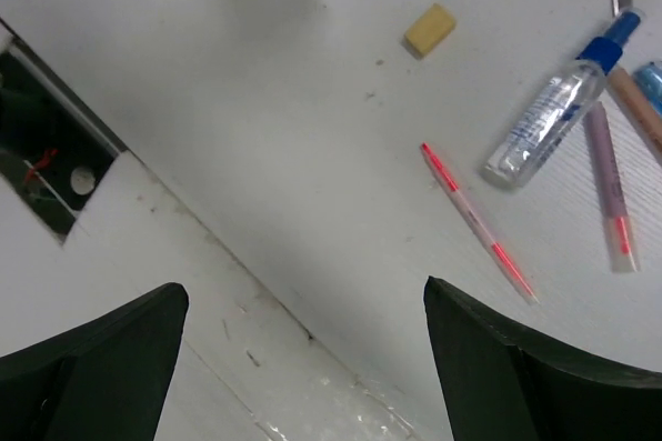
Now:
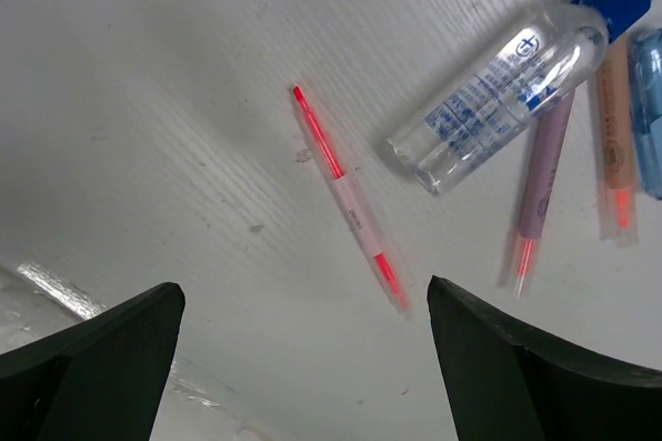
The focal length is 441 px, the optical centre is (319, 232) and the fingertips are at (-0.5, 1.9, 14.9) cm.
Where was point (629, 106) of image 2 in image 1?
[653, 109]
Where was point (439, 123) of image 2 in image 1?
[510, 141]
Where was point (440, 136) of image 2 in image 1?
[511, 147]
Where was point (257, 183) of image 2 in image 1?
[406, 208]
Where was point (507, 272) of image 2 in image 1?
[614, 255]
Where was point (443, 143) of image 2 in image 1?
[513, 150]
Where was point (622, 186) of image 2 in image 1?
out of view
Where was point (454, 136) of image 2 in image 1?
[519, 144]
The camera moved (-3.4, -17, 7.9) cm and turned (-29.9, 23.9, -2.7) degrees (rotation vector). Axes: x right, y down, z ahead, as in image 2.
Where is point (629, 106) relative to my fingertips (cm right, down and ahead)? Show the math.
In image 1: (653, 109)
Lens distortion: small
Without the rotation = (653, 109) rotated by (29.9, -23.9, 2.7) degrees = (485, -129)
Parallax in y = -129 − 106 = -235 px
Pixels from centre = -129 − 232 = -361 px
Depth = (focal length × move down − pixels from centre × move ahead) ÷ parallax = (441 × (-17) − (-361) × 7.9) ÷ (-235) = (-7497 − (-2851.9)) ÷ (-235) = -4645.1 ÷ (-235) = 19.8 cm
Right of the camera ≈ 14.1 cm
Down from the camera ≈ -5.8 cm
Offset = (right, down, depth) − fingertips = (14.1, -5.8, 19.8) − (-0.5, 1.9, 14.9) = (14.6, -7.7, 4.9) cm
Between the fingers? no
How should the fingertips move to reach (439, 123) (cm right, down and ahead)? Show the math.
In image 1: (510, 141)
Lens distortion: small
Without the rotation = (510, 141) rotated by (29.9, -23.9, 2.7) degrees = (346, -126)
Parallax in y = -126 − 123 = -249 px
Pixels from centre = -126 − 232 = -358 px
Depth = (focal length × move down − pixels from centre × move ahead) ÷ parallax = (441 × (-17) − (-358) × 7.9) ÷ (-249) = (-7497 − (-2828.2)) ÷ (-249) = -4668.8 ÷ (-249) = 18.8 cm
Right of the camera = (x − centre x) × depth ÷ focal length = (439 − 319) × 18.8 ÷ 441 = 5.1 cm
Down from the camera = (y − centre y) × depth ÷ focal length = (123 − 232) × 18.8 ÷ 441 = -4.6 cm
Offset = (right, down, depth) − fingertips = (5.1, -4.6, 18.8) − (-0.5, 1.9, 14.9) = (5.6, -6.5, 3.9) cm
Between the fingers? no
